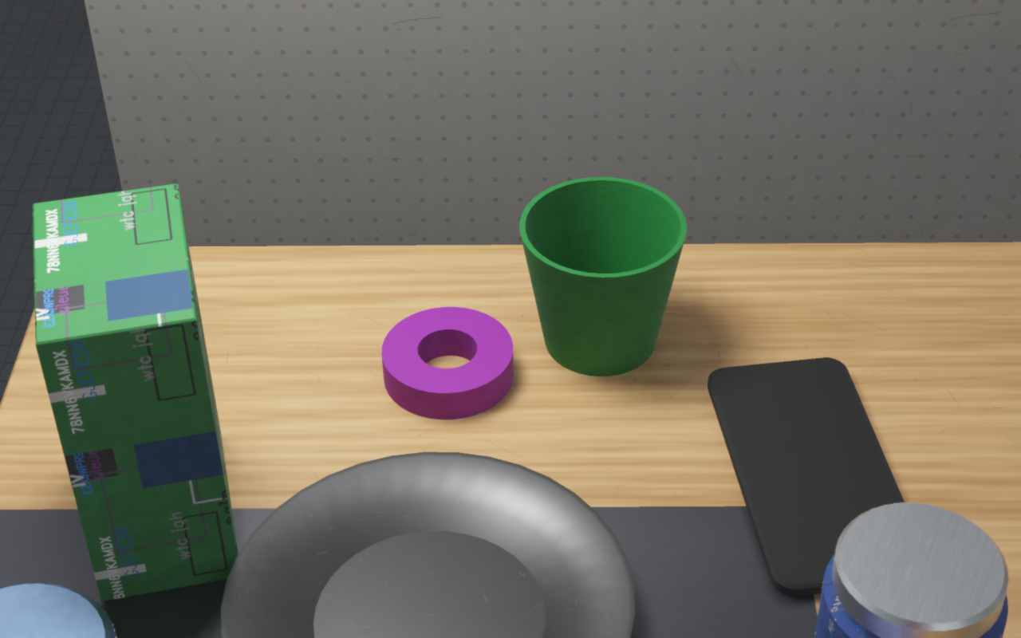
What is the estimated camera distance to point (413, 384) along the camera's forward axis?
0.885 m

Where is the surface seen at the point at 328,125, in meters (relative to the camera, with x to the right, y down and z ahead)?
(-0.126, -0.134, 1.179)

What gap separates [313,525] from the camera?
2.680 ft

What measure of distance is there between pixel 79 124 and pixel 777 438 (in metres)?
2.042

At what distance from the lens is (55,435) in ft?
2.913

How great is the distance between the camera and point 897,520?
2.280 feet

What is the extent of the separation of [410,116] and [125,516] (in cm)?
47.8

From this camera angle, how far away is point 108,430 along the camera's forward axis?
0.733 m

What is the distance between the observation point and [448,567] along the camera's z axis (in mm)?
807

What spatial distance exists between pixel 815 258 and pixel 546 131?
260 mm

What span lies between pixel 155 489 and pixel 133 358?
3.05 inches

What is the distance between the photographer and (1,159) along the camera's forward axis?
262.6cm

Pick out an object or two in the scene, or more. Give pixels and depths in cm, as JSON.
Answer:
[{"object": "phone", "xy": [800, 461], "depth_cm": 85.2}]

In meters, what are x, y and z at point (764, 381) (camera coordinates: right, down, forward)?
(0.134, 0.033, 0.898)

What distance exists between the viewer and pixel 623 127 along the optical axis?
1.177 m

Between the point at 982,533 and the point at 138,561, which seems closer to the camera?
the point at 982,533

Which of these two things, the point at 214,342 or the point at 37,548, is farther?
the point at 214,342
